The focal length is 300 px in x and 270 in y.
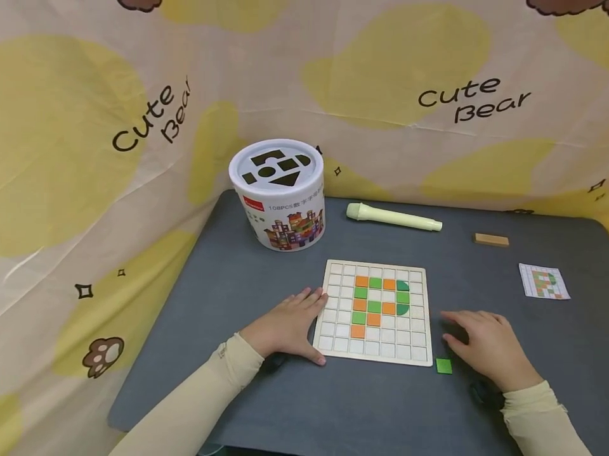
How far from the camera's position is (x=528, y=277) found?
623 mm

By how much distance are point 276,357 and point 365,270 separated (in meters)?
0.269

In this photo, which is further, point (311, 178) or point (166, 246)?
point (166, 246)

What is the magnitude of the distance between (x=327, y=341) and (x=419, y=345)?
17.7cm

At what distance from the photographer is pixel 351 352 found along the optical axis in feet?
1.829

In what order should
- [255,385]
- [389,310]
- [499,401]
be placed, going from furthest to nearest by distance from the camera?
[389,310] > [255,385] > [499,401]

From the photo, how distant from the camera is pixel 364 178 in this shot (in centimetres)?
71.6

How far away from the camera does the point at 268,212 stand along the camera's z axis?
58.5 centimetres

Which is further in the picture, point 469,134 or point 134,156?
point 469,134

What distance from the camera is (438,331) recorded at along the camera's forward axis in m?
0.566

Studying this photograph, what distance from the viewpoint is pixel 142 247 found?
0.579 metres

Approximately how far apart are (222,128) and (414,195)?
475 millimetres

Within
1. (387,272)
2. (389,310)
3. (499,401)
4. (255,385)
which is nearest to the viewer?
(499,401)

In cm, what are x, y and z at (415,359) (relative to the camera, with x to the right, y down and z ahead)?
(20.5, 27.2, 53.8)

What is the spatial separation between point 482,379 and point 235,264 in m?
0.533

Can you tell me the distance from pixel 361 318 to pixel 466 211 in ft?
1.361

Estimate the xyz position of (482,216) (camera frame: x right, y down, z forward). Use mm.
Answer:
(457, -32, 727)

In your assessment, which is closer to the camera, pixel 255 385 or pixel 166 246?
pixel 255 385

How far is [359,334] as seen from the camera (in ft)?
1.894

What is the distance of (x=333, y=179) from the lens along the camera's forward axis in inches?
28.46

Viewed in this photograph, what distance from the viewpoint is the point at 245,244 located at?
0.719m

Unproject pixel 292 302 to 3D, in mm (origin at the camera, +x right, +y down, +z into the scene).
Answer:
(-23, 164, 598)

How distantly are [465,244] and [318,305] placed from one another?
396mm
